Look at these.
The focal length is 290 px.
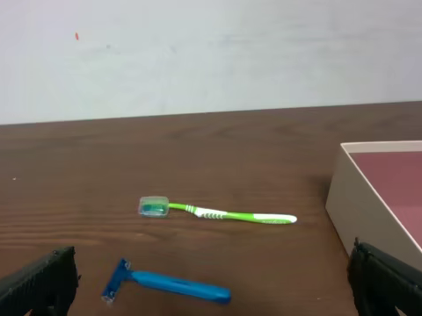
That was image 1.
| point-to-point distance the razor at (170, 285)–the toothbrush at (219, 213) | 11.0 cm. |
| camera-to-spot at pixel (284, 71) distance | 57.4 cm. |
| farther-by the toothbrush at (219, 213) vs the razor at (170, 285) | 8.7 cm. |
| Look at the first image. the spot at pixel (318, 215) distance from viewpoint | 34.6 cm. |
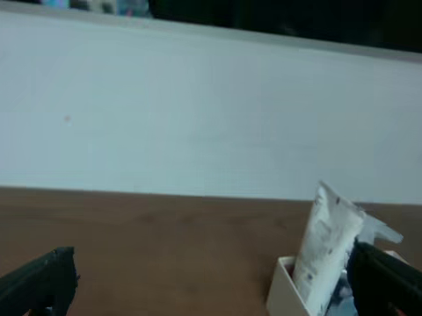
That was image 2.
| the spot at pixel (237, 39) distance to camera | 55.3 cm. |
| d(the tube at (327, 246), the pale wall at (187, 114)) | 38.6 cm. |
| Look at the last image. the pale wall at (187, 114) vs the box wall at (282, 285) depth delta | 23.4 cm. |
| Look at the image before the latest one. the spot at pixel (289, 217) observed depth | 33.6 cm. |
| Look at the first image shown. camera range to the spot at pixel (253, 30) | 52.8 cm. |
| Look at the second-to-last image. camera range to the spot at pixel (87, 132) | 54.4 cm. |
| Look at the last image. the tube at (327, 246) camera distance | 31.3 cm. |
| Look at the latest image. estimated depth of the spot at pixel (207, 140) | 62.9 cm. |
